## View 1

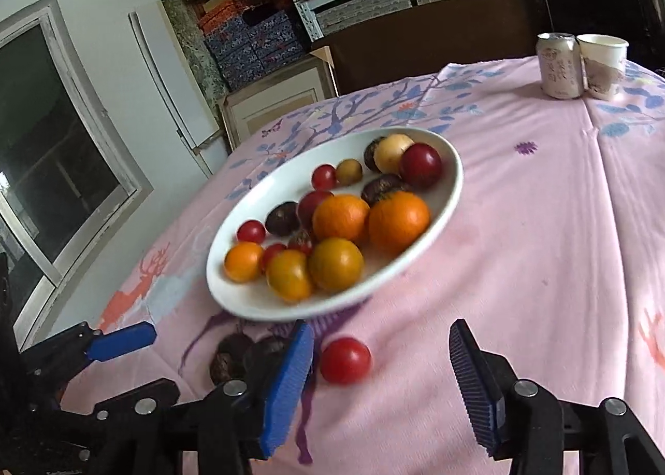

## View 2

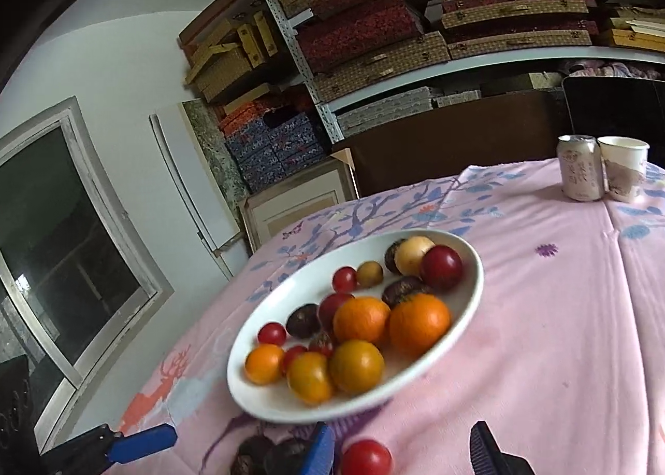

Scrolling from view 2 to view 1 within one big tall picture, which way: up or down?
down
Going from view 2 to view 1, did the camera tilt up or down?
down
